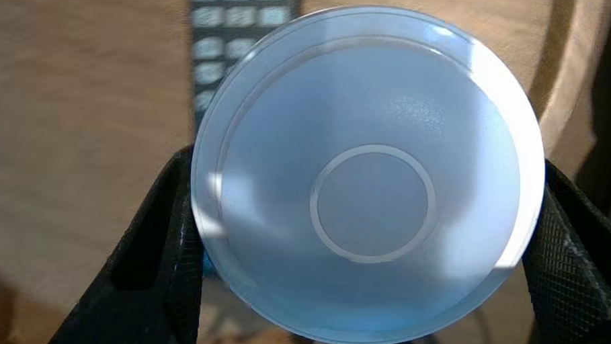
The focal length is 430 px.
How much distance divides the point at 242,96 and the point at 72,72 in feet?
0.59

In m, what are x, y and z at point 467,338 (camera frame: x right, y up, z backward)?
(0.292, -0.302, -0.807)

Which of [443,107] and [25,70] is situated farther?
[25,70]

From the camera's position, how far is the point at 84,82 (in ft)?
0.73

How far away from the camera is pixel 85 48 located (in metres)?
0.22

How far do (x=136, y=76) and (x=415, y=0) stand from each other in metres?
0.14

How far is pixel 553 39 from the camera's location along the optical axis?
0.19 m

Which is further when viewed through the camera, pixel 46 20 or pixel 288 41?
pixel 46 20

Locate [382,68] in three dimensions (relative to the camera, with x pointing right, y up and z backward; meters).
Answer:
(0.015, 0.020, -0.083)

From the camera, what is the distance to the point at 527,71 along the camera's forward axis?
0.627 feet

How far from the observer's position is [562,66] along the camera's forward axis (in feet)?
0.60

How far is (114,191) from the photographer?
0.756ft

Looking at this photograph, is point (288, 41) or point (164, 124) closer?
point (288, 41)

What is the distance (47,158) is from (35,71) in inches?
1.84

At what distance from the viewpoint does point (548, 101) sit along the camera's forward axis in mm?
186

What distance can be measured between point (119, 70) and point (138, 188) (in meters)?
0.06

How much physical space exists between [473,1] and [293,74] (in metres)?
0.14

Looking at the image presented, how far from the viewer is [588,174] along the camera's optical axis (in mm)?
668

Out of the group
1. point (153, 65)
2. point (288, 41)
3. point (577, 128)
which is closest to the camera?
point (288, 41)

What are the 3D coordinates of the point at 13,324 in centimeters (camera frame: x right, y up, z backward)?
(-24.5, -12.7, -36.2)

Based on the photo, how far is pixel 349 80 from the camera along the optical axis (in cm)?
8.4

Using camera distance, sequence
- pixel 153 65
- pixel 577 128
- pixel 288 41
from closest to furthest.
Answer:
pixel 288 41 < pixel 153 65 < pixel 577 128
